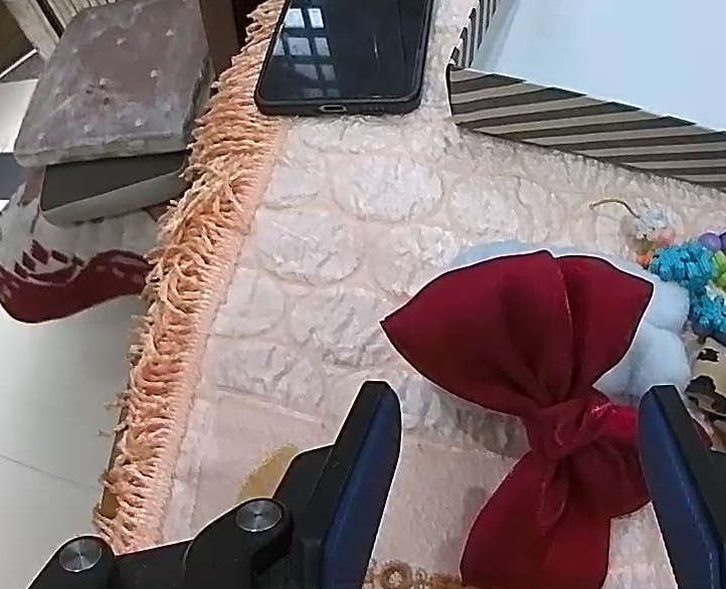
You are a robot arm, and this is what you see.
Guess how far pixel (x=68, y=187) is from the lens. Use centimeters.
About 71 cm from the camera.
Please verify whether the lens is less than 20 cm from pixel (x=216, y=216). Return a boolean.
False
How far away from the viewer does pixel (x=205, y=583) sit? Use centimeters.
7 cm, roughly.
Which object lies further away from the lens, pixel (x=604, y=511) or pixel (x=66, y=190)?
Pixel (x=66, y=190) is deeper.
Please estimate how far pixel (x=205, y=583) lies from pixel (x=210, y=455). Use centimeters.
I'd say 14 cm.
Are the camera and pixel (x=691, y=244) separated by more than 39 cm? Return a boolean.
False
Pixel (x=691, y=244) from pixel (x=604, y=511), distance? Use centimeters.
Roughly 9 cm.
